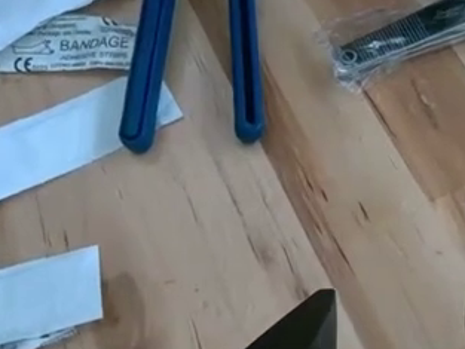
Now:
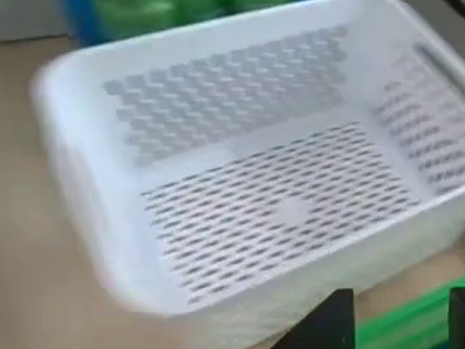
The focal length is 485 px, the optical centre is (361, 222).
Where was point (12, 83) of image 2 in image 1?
out of view
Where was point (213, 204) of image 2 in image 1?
out of view
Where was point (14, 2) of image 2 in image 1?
out of view
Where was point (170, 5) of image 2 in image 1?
out of view
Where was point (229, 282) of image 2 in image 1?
out of view
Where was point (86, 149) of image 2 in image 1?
out of view
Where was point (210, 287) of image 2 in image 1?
out of view
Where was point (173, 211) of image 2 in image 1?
out of view
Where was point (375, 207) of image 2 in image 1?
out of view
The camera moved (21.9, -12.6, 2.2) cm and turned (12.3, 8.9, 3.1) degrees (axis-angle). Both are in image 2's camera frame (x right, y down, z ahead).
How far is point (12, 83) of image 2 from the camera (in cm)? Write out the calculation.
In image 1: out of view, so can't triangulate
Estimated depth: about 31.5 cm
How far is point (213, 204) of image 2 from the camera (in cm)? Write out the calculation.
In image 1: out of view, so can't triangulate
Estimated depth: about 28.2 cm
